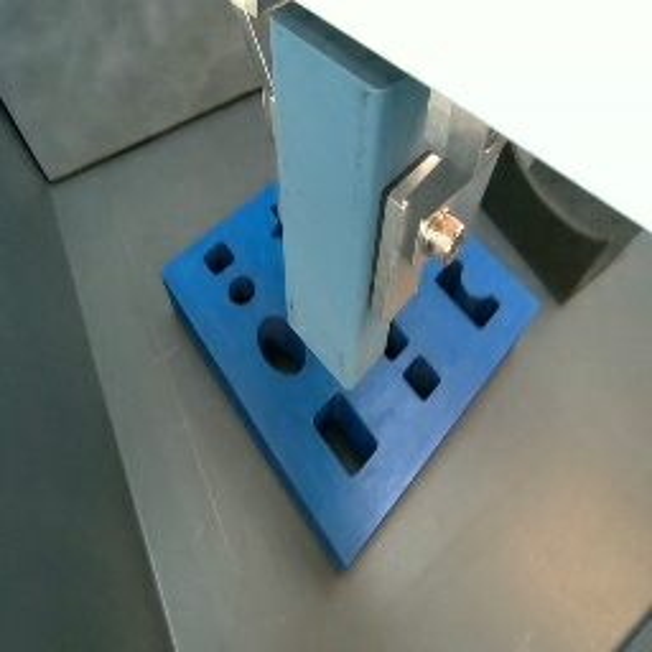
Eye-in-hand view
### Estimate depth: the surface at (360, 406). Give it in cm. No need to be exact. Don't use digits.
Twenty-nine centimetres

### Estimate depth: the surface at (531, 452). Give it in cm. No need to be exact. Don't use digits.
Thirty-three centimetres

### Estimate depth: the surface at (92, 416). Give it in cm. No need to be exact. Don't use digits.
Thirty-one centimetres

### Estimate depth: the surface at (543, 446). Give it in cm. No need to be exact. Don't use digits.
Thirty-four centimetres

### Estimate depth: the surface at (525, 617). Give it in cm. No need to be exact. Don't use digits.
Twenty-eight centimetres

